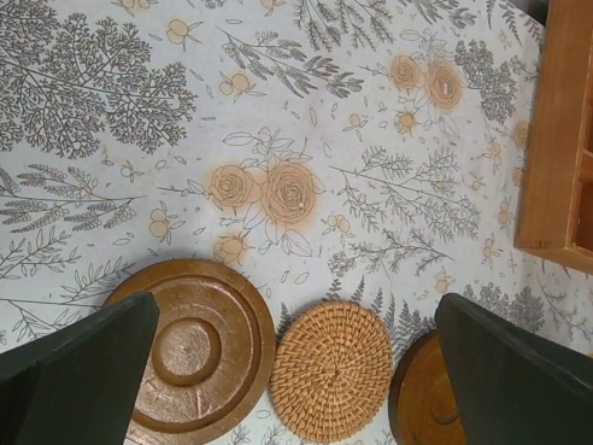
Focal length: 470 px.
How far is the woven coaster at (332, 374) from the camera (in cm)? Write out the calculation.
Actual size ≈ 9.6 cm
Edge pixels: (331, 302), (331, 441)
Size in the image = 441 − 302 = 139 px
Depth = focal length × actual size / size in the image = 470 × 9.6 / 139 = 32.5 cm
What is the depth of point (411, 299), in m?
0.364
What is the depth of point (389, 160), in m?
0.355
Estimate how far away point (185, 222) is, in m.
0.279
